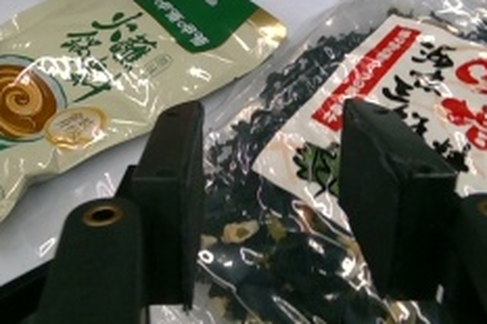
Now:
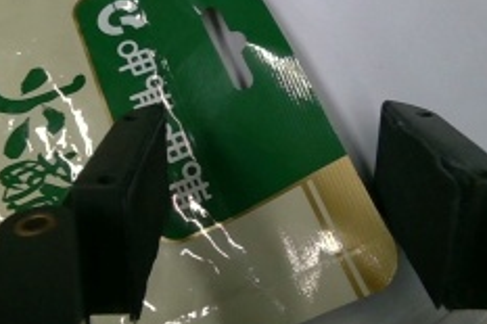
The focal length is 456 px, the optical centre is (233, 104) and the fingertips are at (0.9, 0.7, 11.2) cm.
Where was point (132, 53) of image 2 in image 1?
[161, 3]
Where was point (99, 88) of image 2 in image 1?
[150, 15]
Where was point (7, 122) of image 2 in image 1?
[108, 31]
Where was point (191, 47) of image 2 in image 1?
out of view
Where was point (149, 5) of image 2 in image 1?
out of view
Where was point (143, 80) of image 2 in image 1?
[169, 11]
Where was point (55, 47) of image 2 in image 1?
[124, 5]
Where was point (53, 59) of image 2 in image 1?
[124, 9]
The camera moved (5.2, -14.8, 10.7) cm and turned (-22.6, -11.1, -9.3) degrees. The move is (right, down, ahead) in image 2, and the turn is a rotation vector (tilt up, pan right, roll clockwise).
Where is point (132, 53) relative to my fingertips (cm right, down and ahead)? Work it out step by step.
In image 1: (161, 3)
Lens distortion: small
With the camera's turn undone = (161, 3) rotated by (22.6, 11.1, 9.3) degrees = (283, -219)
Disparity in y = -219 - 53 = -272 px
Pixels from centre = -219 - 104 = -323 px
Depth = (focal length * move down - pixels from centre * move ahead) / disparity = (456 * (-14.8) - (-323) * 10.7) / (-272) = (-6748.8 - (-3456.1)) / (-272) = -3292.7 / (-272) = 12.1 cm
Right of the camera = (x - centre x) * depth / focal length = (132 - 233) * 12.1 / 456 = -2.7 cm
Down from the camera = (y - centre y) * depth / focal length = (53 - 104) * 12.1 / 456 = -1.4 cm
From the fingertips = (right, down, depth) - fingertips = (-2.7, -1.4, 12.1) - (0.9, 0.7, 11.2) = (-3.6, -2.1, 0.9) cm
Would closing now pinch that exact spot? maybe
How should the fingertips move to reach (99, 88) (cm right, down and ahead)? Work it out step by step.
In image 1: (150, 15)
Lens distortion: small
With the camera's turn undone = (150, 15) rotated by (22.6, 11.1, 9.3) degrees = (268, -204)
Disparity in y = -204 - 88 = -292 px
Pixels from centre = -204 - 104 = -308 px
Depth = (focal length * move down - pixels from centre * move ahead) / disparity = (456 * (-14.8) - (-308) * 10.7) / (-292) = (-6748.8 - (-3295.6)) / (-292) = -3453.2 / (-292) = 11.8 cm
Right of the camera = (x - centre x) * depth / focal length = (99 - 233) * 11.8 / 456 = -3.5 cm
Down from the camera = (y - centre y) * depth / focal length = (88 - 104) * 11.8 / 456 = -0.4 cm
From the fingertips = (right, down, depth) - fingertips = (-3.5, -0.4, 11.8) - (0.9, 0.7, 11.2) = (-4.4, -1.1, 0.6) cm
Would closing now pinch that exact spot? maybe
